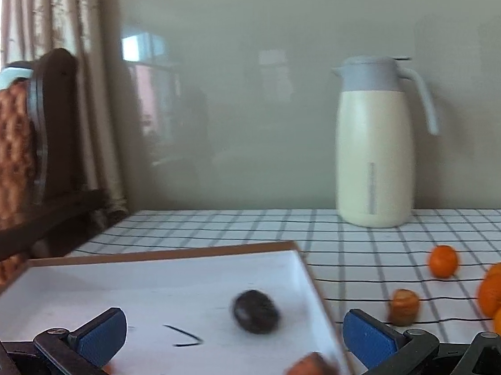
(1) Should I advise someone starting from the cream thermos jug to search to the right in the image for the dark round fruit at (256, 314)?
Solution: No
(2) If the dark round fruit at (256, 314) got shoved away from the cream thermos jug, would it move to the right from the camera's view?
Solution: No
(3) In a selfie-style mirrored version of this photo, is the cardboard tray at (169, 294) on the left side?
Solution: No
